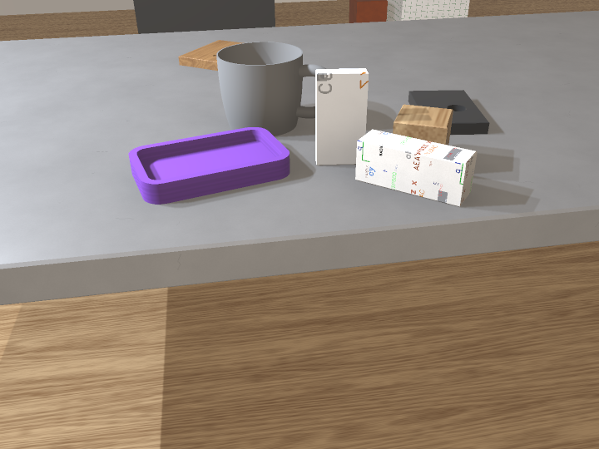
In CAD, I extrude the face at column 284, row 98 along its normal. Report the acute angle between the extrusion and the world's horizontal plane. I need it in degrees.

about 4°

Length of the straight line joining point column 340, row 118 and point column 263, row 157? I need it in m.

about 0.068 m

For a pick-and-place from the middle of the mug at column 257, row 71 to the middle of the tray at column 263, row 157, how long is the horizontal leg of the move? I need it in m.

about 0.102 m

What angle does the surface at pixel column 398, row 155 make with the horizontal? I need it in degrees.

about 89°

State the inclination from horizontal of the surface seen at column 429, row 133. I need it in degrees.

about 90°

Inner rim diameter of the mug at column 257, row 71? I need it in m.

about 0.071 m

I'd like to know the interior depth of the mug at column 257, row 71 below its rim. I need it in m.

about 0.056 m

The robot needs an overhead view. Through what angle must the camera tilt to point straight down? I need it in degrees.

about 58°

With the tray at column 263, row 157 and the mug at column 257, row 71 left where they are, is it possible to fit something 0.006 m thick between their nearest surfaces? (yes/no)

yes

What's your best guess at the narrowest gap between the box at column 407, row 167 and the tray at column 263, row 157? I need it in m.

about 0.050 m

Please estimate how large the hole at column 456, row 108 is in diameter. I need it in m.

about 0.017 m

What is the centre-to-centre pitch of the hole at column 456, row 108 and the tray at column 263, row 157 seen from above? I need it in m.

about 0.234 m

